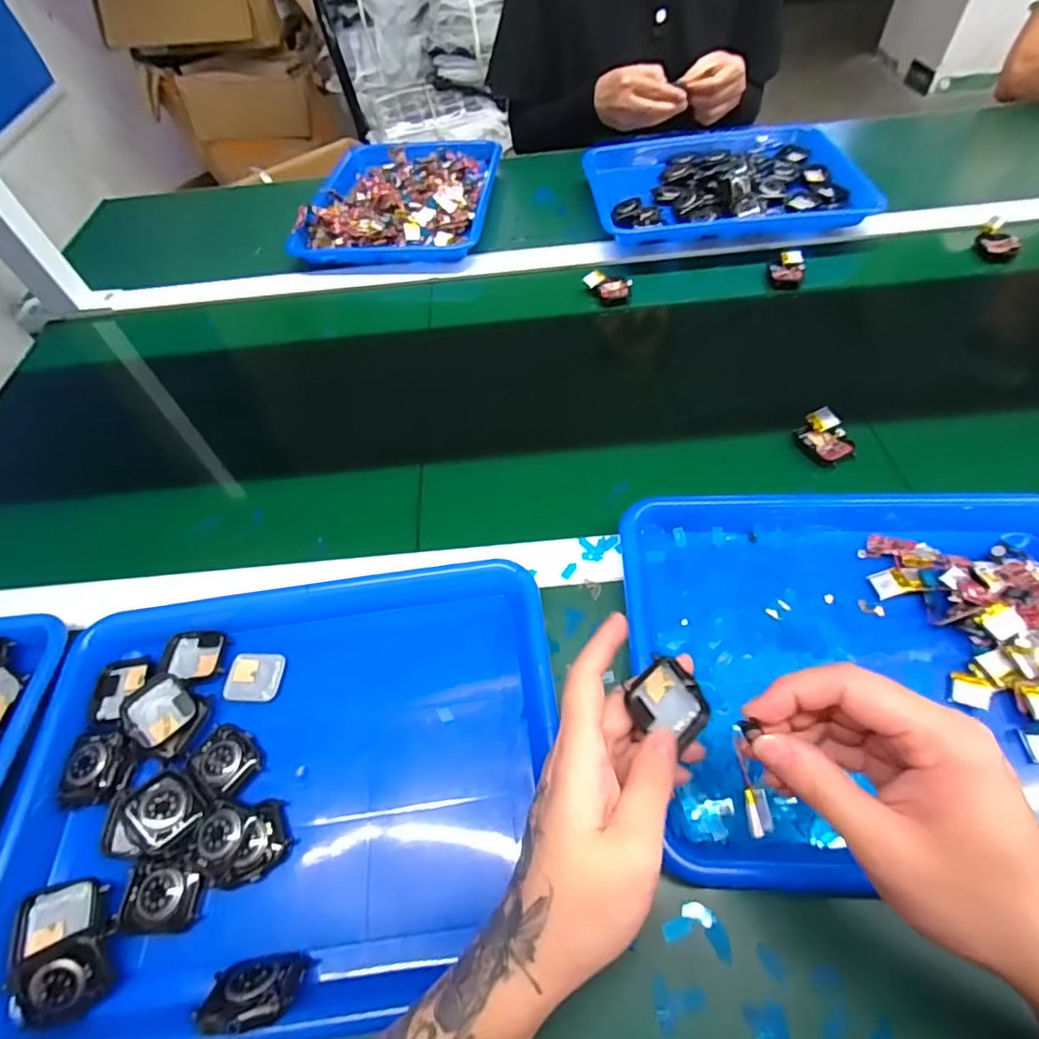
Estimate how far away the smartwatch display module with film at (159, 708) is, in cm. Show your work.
Edges: (128, 736), (187, 689)
Physical size ≈ 5.2 cm
Apparent size = √((187 − 128)² + (736 − 689)²) = 75 px
Focal length ≈ 540 px
Distance = focal length × physical size / apparent size = 540 × 5.2 / 75 = 37.4 cm
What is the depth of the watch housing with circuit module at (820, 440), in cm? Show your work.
Edges: (807, 414), (837, 465)
Physical size ≈ 5.2 cm
Apparent size = √((837 − 807)² + (465 − 414)²) = 59 px
Distance = focal length × physical size / apparent size = 540 × 5.2 / 59 = 47.6 cm
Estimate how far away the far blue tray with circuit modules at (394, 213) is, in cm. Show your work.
Edges: (301, 209), (490, 202)
Physical size ≈ 27.0 cm
Apparent size = √((490 − 301)² + (209 − 202)²) = 189 px
Distance = focal length × physical size / apparent size = 540 × 27.0 / 189 = 77.1 cm
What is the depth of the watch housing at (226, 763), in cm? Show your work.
Edges: (197, 787), (252, 737)
Physical size ≈ 4.9 cm
Apparent size = √((252 − 197)² + (787 − 737)²) = 74 px
Distance = focal length × physical size / apparent size = 540 × 4.9 / 74 = 35.8 cm
